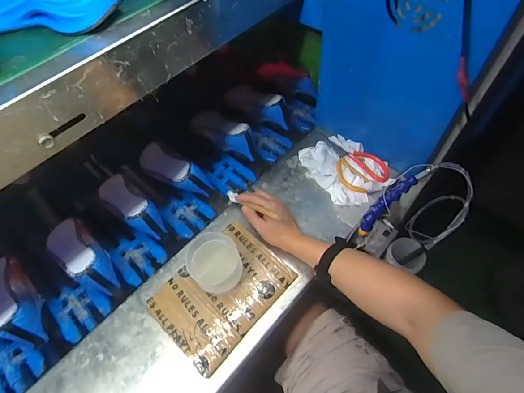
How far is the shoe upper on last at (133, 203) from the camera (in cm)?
68.8
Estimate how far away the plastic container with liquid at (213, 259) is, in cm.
56.2
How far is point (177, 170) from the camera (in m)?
0.704
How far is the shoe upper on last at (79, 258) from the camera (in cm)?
63.0
